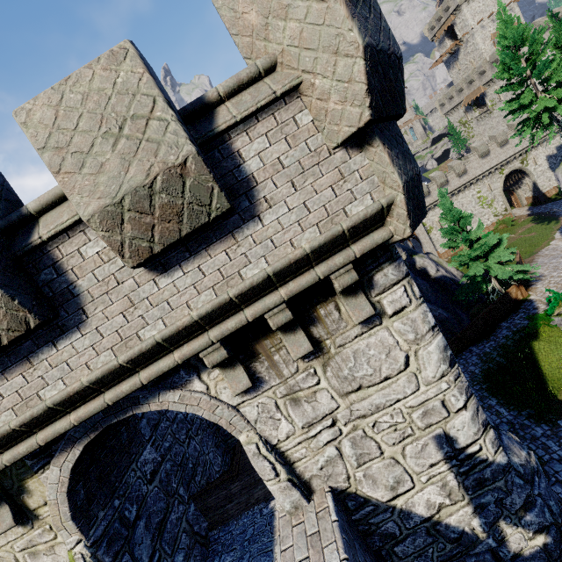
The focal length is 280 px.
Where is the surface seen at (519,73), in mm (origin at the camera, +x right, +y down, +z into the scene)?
(17751, -15463, 20922)

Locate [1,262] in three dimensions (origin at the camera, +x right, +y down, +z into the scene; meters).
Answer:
(-3.07, -0.20, 3.08)

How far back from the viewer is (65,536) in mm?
4250

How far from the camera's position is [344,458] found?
4363 millimetres

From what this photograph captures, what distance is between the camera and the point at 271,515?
6270 millimetres

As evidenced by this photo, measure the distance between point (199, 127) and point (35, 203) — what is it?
2112 mm

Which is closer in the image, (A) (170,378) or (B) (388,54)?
(B) (388,54)

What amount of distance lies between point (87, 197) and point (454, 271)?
32344 millimetres

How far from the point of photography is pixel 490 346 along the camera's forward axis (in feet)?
66.2

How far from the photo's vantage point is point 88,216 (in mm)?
2838

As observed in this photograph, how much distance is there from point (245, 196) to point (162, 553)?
21.9ft

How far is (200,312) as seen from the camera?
11.3 feet

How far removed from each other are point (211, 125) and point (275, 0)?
1407 millimetres

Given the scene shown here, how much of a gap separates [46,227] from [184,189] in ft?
5.76

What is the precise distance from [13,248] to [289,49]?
152 inches

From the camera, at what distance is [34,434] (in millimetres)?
3754

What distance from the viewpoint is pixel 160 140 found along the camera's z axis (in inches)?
109

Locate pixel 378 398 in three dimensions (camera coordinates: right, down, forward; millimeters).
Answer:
(1485, 1778, 4262)

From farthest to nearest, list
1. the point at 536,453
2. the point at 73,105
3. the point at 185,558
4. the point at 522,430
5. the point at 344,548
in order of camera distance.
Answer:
the point at 522,430
the point at 536,453
the point at 185,558
the point at 344,548
the point at 73,105

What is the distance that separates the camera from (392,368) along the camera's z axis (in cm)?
421

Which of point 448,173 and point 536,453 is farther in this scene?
point 448,173

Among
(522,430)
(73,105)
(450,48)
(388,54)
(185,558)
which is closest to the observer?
(73,105)

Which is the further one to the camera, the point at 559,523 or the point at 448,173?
the point at 448,173
